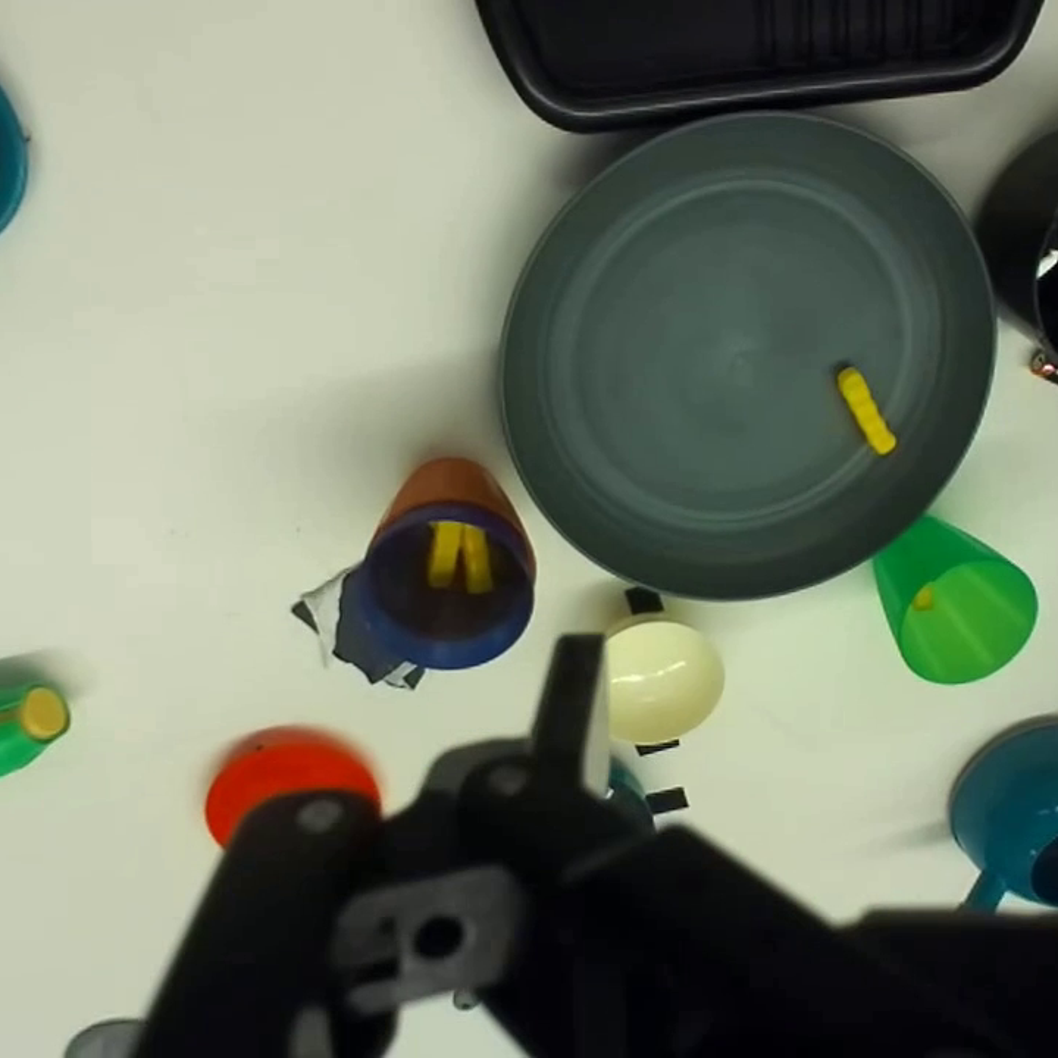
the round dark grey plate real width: 0.25 m
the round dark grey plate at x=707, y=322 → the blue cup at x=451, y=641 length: 0.20 m
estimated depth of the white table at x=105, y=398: 0.51 m
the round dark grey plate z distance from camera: 0.54 m
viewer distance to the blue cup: 0.49 m
